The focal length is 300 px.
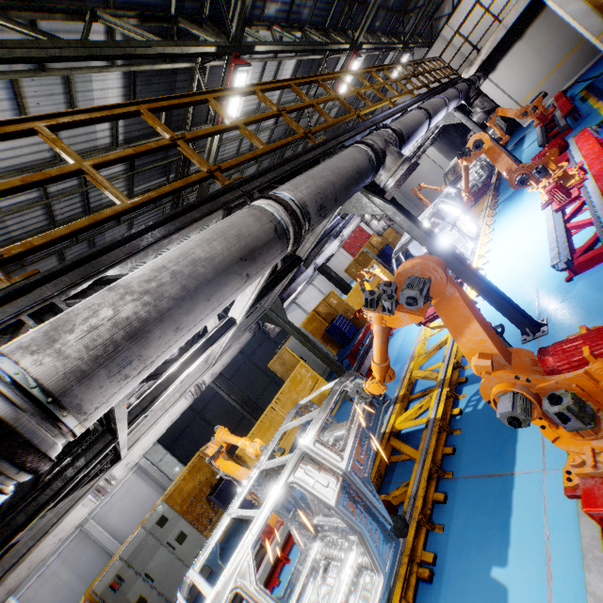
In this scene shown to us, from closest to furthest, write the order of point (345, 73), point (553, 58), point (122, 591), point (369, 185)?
point (369, 185) → point (345, 73) → point (122, 591) → point (553, 58)

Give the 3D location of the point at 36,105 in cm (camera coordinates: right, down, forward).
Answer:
(-507, -375, 576)

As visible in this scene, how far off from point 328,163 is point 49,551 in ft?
20.2

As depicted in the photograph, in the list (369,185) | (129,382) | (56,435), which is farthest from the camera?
(369,185)

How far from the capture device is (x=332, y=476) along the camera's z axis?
10.3ft

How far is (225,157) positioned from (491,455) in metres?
13.0

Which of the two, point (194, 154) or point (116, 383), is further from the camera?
point (194, 154)

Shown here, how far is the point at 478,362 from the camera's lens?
2465 millimetres

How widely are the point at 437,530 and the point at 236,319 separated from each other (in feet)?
11.9

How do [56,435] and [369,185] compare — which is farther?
[369,185]

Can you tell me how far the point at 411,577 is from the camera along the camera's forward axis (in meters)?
3.21

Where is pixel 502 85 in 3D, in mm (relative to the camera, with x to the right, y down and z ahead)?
(10529, -11318, 15781)

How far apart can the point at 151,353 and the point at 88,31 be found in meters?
6.59

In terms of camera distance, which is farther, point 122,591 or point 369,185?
point 122,591

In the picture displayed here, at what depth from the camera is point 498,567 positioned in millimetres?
2686

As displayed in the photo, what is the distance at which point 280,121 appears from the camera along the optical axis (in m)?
14.0

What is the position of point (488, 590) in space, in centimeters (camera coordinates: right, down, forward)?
(163, 252, 263)

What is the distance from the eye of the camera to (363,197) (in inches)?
180

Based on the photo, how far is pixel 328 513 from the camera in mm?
4145

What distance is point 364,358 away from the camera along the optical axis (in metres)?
9.40

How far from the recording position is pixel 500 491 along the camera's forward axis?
3162 mm

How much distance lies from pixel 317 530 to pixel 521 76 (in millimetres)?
21300

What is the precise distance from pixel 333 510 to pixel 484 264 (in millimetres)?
7020
